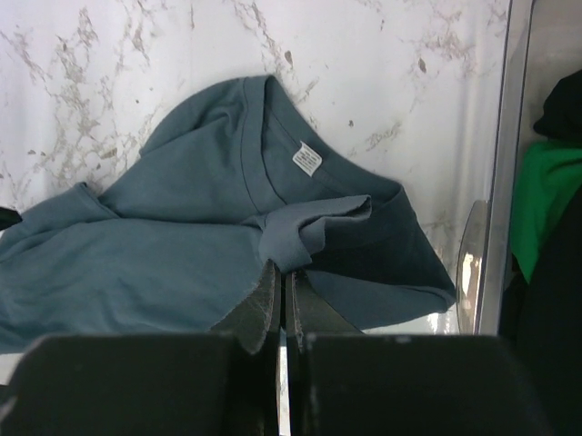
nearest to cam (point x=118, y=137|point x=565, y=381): Point x=565, y=381
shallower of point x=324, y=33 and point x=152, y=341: Point x=152, y=341
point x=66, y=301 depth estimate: 392 millimeters
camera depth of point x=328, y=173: 342 millimeters
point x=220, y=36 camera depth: 379 millimeters
